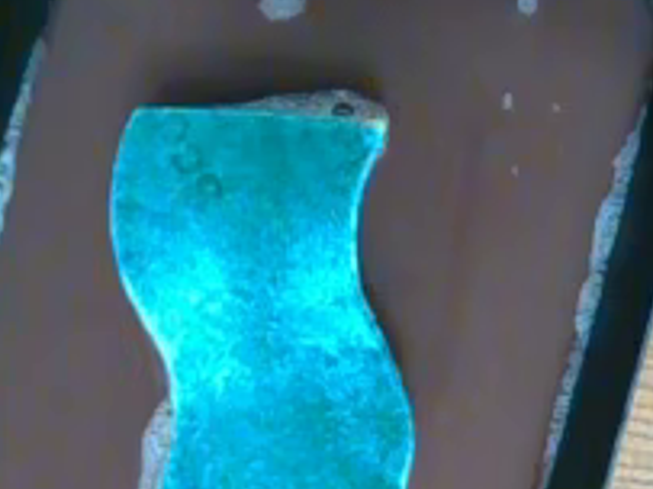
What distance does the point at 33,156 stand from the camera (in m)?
0.300

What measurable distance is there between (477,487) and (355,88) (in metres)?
0.122

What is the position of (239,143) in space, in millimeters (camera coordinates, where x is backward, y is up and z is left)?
(-276, 26, 22)

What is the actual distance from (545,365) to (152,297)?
0.115 metres

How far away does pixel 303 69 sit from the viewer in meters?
0.305

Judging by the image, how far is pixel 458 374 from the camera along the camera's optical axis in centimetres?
30.5

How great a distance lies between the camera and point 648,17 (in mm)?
310

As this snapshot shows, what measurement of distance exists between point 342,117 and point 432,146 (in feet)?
0.121

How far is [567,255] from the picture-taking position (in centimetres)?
30.7

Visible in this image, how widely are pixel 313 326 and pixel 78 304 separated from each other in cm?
6.8

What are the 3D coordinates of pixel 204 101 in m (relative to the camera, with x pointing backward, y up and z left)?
(-0.303, 0.041, 0.034)

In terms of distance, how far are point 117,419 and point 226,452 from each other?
40mm

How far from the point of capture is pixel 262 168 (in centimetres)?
27.7

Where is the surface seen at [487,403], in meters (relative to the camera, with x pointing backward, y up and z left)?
(-0.305, -0.047, -0.048)

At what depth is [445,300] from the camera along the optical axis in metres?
0.305

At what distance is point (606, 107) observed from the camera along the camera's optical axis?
0.309 metres

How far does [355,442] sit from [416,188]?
0.076 meters

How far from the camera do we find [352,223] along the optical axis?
285 mm
